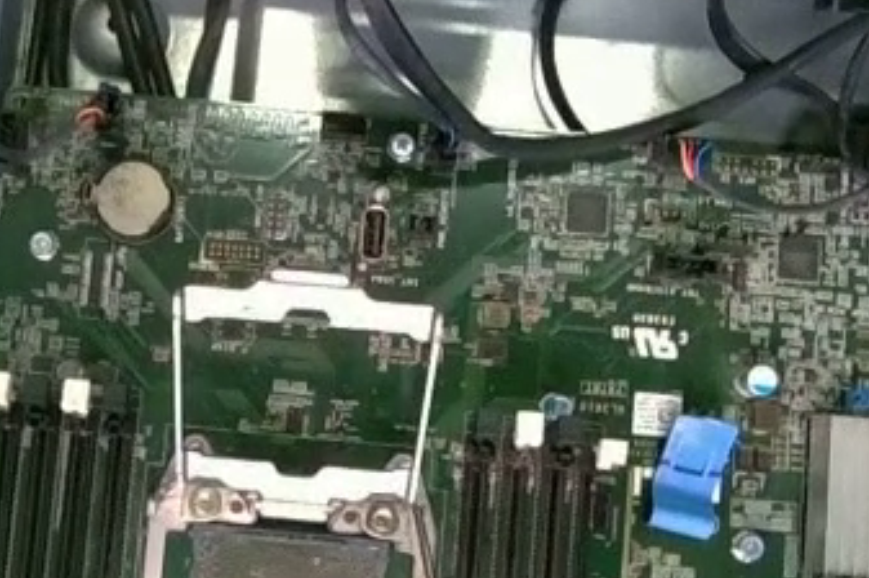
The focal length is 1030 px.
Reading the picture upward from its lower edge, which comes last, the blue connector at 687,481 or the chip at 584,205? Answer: The chip.
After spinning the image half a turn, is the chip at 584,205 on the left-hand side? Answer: Yes.
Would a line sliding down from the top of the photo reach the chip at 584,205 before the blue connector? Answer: Yes.
